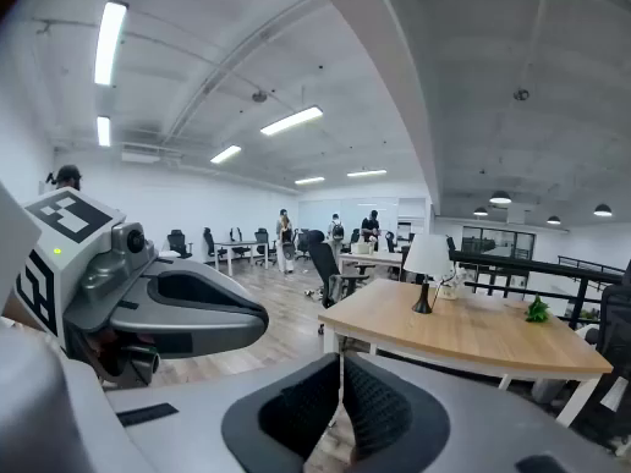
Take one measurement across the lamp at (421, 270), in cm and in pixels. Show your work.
Actual size: about 16.7 cm
Edge pixels: (405, 265), (441, 277)
Size in pixels = sqrt((441 - 405)^2 + (277 - 265)^2) = 38 px
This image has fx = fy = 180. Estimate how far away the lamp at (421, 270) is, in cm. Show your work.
Distance from the camera = focal length * actual size / size in pixels = 180 * 16.7 / 38 = 79.1 cm
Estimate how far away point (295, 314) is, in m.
2.519
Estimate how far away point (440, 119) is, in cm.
293.8
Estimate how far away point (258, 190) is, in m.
6.426
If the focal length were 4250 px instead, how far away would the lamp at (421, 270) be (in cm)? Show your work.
Distance from the camera = focal length * actual size / size in pixels = 4250 * 16.7 / 38 = 1867.8 cm
